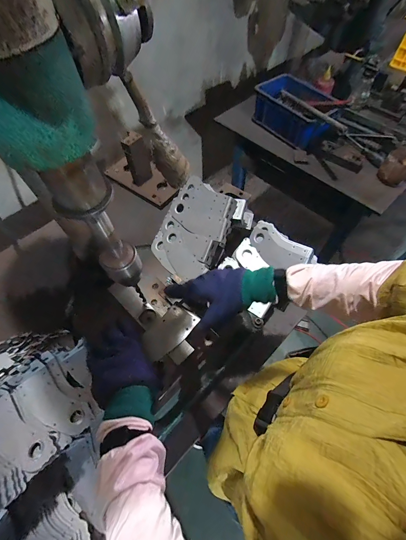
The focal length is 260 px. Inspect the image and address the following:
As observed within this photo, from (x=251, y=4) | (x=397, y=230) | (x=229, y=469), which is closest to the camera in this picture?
(x=229, y=469)

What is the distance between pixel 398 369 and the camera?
0.705 ft

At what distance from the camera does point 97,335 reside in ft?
1.934

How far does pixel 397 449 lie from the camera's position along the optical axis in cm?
17.6

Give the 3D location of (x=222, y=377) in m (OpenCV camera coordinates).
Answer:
(0.045, 0.247, 0.588)

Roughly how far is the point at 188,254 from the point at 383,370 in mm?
502

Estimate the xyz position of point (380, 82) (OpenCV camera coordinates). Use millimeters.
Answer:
(678, -719, 983)

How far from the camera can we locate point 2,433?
0.440 meters

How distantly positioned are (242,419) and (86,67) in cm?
45.2

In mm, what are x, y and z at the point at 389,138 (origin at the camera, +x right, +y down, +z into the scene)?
(708, -503, 977)

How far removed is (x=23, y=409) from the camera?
480 mm

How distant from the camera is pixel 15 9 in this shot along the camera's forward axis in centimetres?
12.9

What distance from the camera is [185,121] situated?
1.506 m

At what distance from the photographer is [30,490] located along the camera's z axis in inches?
18.72

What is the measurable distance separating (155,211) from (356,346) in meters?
0.759

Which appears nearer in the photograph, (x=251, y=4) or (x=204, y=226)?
(x=204, y=226)

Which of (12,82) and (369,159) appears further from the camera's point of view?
(369,159)

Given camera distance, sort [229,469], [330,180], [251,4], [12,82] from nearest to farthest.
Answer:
[12,82], [229,469], [330,180], [251,4]

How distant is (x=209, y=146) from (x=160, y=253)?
4.102 feet

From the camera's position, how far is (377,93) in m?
1.020

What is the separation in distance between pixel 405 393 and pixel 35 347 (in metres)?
0.640

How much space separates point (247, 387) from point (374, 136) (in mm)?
1079

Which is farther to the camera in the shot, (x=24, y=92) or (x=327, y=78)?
(x=327, y=78)
